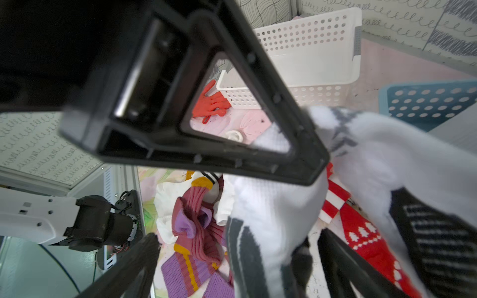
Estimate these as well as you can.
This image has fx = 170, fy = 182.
Say whether the blue basket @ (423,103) is left of the gripper.
1: No
2: Yes
1
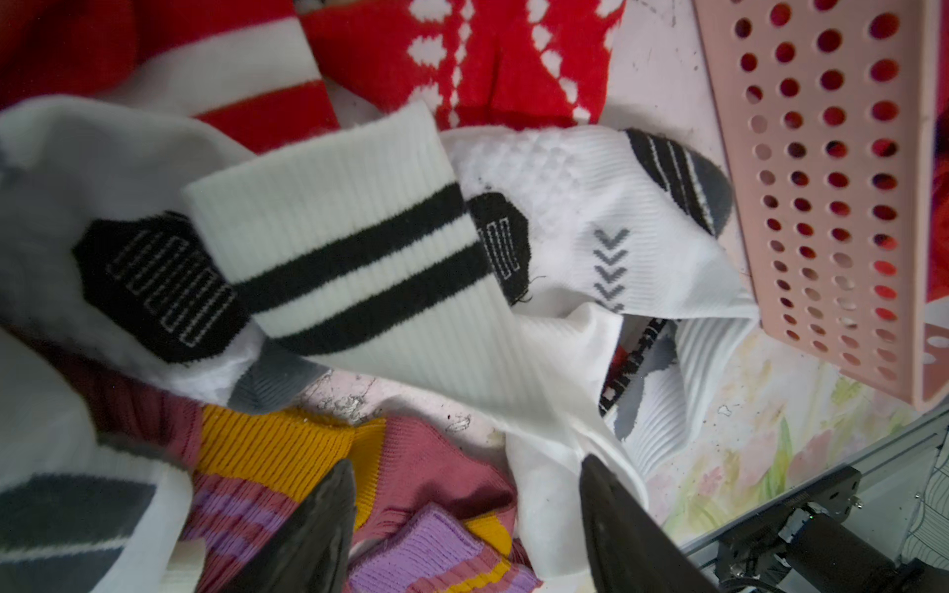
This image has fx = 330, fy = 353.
Say whether the pink perforated basket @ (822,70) is left of the gripper.
1: Yes
2: No
2
